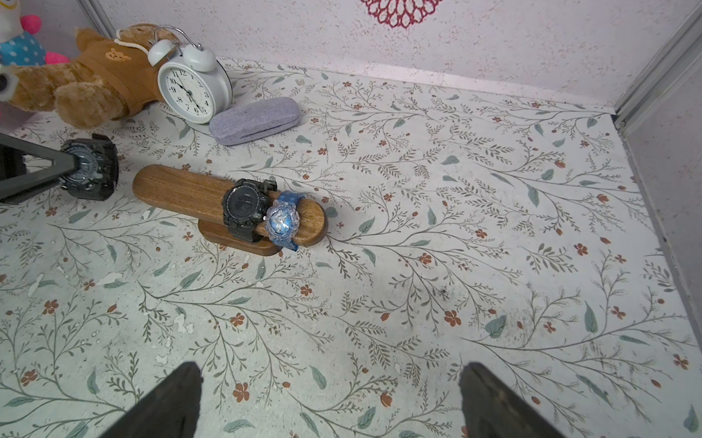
[request] depth of point <644, 215>
(in cm)
[reply] around 43.4 cm
[request] How far from the camera would you say point <230, 177> is, in cm?
[reply] around 46.2 cm
[request] What is the true 3D distance from point <623, 357> to point <230, 177>, in cm?
[reply] around 55.6 cm
